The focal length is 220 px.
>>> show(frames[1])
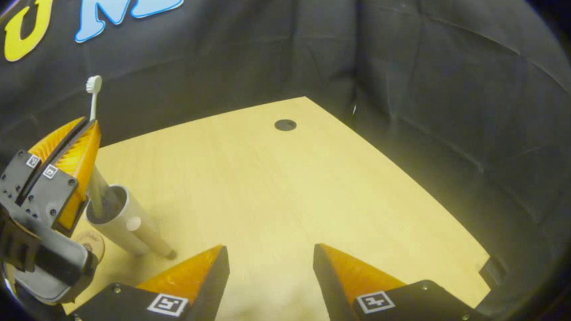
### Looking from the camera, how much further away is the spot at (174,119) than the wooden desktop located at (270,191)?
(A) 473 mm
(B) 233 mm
B

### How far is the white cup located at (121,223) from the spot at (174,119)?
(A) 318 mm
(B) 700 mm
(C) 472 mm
C

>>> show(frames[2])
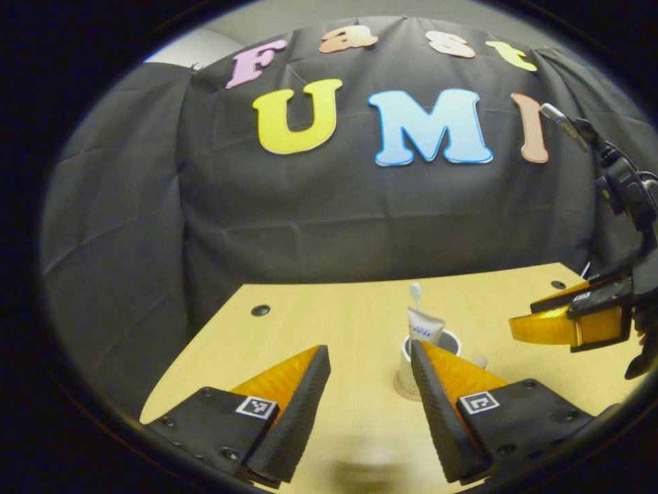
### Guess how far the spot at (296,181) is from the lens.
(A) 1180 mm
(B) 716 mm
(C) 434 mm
B

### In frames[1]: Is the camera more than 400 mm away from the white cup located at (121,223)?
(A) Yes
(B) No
B

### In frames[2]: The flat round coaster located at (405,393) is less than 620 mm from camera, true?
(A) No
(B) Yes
B

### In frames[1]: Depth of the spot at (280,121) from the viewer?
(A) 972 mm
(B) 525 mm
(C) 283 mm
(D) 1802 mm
B

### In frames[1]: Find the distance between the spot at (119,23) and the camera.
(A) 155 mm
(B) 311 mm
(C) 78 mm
B

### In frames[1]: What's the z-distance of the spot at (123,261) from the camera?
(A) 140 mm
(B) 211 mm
B

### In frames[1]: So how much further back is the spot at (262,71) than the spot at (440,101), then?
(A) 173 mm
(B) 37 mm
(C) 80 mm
A

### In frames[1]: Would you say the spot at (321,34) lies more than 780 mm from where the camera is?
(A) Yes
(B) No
B

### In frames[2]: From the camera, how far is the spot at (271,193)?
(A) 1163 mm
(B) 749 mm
B

